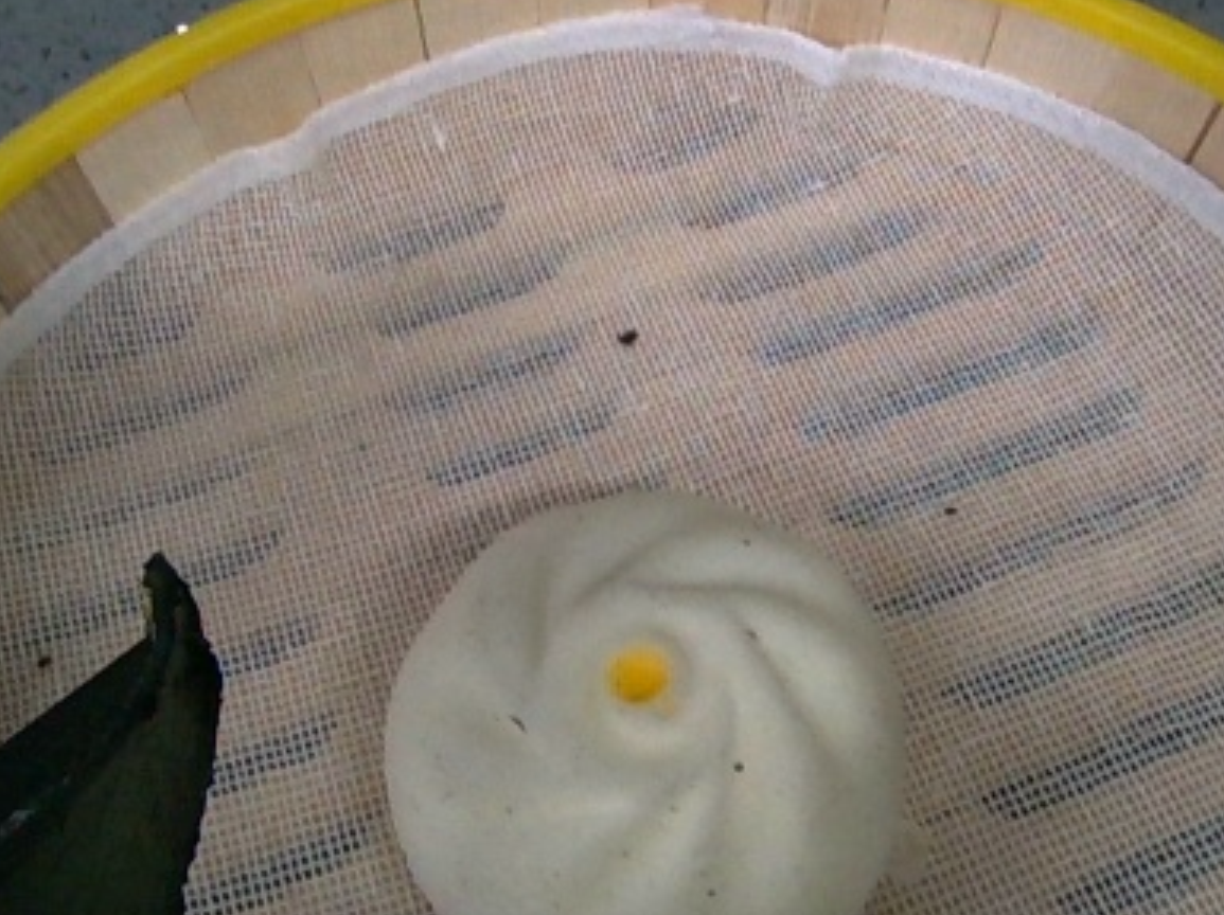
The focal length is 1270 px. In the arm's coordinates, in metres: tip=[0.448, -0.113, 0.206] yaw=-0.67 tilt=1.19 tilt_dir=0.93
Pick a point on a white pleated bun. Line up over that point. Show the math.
White pleated bun: pixel (646, 757)
Spot straight below the gripper: (726, 782)
Error right in the image ≈ -0.007 m
Error up in the image ≈ 0.002 m
Image right, in the arm's axes = (cos(yaw), sin(yaw)) = (cos(-0.67), sin(-0.67)) = (0.784, -0.621)
Image up, in the arm's axes = (-sin(yaw), cos(yaw)) = (0.621, 0.784)
Move = error right × image right + error up × image up = -0.007 × (0.784, -0.621) + 0.002 × (0.621, 0.784) = (-0.004, 0.006) m
New position = tip + move = (0.448, -0.113) + (-0.004, 0.006) = (0.444, -0.107) m
Length of the move = √((-0.004)² + 0.006²) = 0.007 m
Lined up already (within 0.02 m)? 0.007 < 0.02, so yes
